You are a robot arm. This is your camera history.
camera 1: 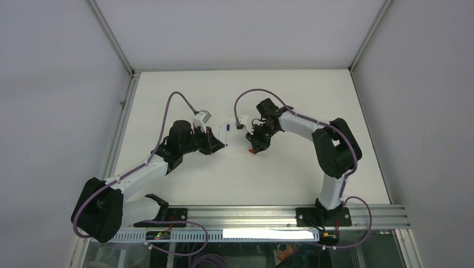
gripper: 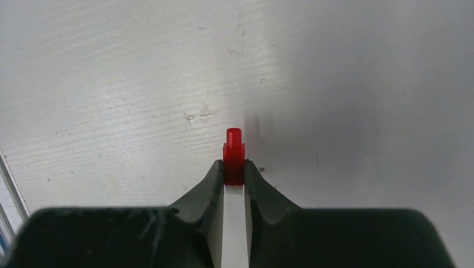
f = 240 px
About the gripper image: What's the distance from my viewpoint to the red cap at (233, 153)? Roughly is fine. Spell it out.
one hundred forty millimetres

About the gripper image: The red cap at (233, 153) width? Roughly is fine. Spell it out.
twelve millimetres

